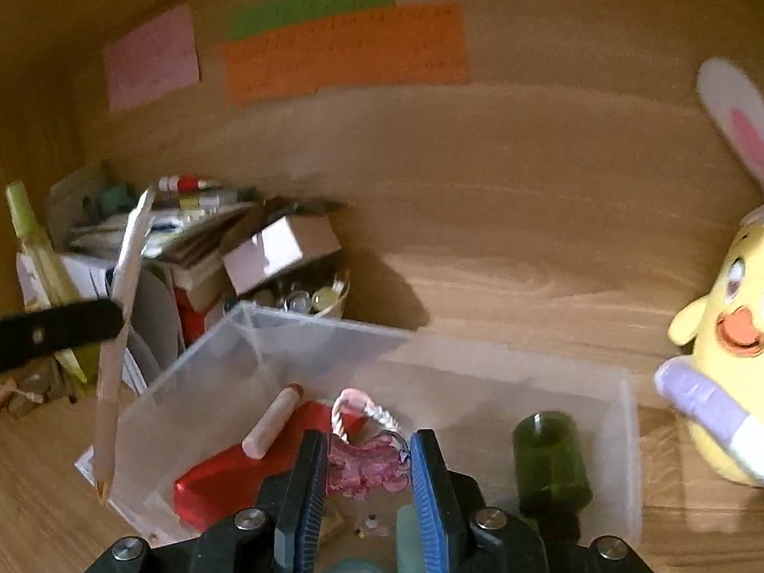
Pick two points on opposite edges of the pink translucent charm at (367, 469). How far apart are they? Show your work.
Physical span ≈ 1.8 cm
Edges: (367, 440), (367, 494)
Span in pixels = 494 − 440 = 54 px
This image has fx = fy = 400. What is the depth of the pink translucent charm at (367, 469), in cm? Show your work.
Depth = focal length × physical span / span in pixels = 400 × 1.8 / 54 = 13.3 cm
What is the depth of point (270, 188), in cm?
34.7
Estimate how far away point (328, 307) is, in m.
0.31
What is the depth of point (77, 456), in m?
0.27
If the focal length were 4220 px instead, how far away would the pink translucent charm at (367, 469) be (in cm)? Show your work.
Depth = focal length × physical span / span in pixels = 4220 × 1.8 / 54 = 140.7 cm
